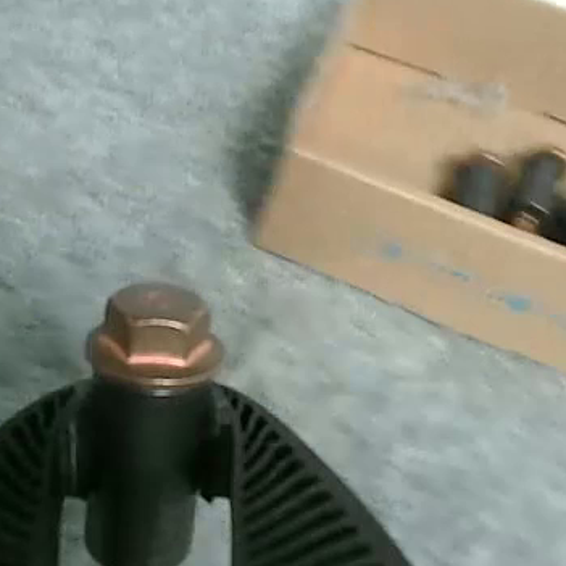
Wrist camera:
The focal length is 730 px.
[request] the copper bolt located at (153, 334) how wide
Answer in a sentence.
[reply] The real width of the copper bolt located at (153, 334) is roughly 1.9 centimetres.
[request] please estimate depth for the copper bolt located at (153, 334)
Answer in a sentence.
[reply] The copper bolt located at (153, 334) appears at a camera distance of 10.7 centimetres.
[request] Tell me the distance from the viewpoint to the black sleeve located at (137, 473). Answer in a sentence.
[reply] The distance between the lens and the black sleeve located at (137, 473) is 11.3 centimetres.
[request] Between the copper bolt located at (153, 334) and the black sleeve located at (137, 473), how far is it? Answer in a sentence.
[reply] The direct distance between the black sleeve located at (137, 473) and the copper bolt located at (153, 334) works out to 2.3 centimetres.
